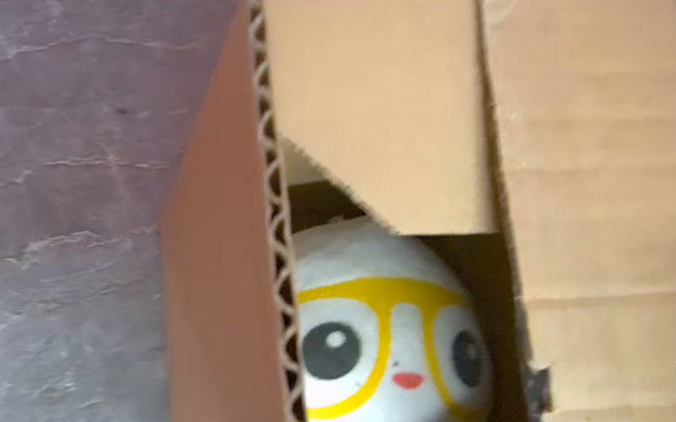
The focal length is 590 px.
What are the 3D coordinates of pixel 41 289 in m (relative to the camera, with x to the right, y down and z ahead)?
(-0.146, 0.034, 0.268)

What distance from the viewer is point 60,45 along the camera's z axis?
0.32 meters

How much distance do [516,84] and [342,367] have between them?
0.302 ft

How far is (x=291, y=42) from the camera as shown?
0.17 metres

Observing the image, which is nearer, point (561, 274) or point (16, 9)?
point (561, 274)

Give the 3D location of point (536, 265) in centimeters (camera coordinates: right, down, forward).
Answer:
(4.7, 1.5, 17.3)

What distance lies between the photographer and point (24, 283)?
0.27 meters

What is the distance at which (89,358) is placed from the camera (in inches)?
10.46

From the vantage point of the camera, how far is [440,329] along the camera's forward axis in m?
0.22

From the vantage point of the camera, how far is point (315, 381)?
0.20 meters

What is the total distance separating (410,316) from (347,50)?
3.53 inches

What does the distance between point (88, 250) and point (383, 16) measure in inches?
7.23

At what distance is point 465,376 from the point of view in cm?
22.2

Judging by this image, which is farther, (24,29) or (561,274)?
(24,29)

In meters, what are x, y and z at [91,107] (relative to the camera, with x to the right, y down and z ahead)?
(-0.134, -0.055, 0.313)

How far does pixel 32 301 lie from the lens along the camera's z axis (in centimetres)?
26.4

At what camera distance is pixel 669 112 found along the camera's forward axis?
20.5 centimetres

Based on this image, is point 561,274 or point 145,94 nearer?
point 561,274

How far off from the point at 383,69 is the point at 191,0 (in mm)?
226

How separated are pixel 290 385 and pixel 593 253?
0.11 metres

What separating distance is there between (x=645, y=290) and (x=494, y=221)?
41 mm
